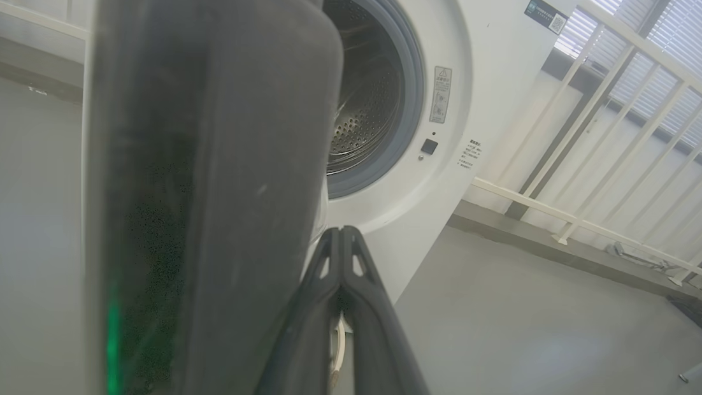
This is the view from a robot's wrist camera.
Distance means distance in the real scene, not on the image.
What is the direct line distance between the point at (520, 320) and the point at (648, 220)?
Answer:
0.95 metres or so.
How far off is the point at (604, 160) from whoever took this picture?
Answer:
About 1.30 metres.
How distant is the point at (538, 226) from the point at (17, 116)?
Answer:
It comes to 1.88 metres.
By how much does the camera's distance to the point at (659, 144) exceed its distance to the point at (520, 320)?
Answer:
Roughly 0.34 metres.
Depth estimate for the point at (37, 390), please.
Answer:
About 0.41 metres from the camera.
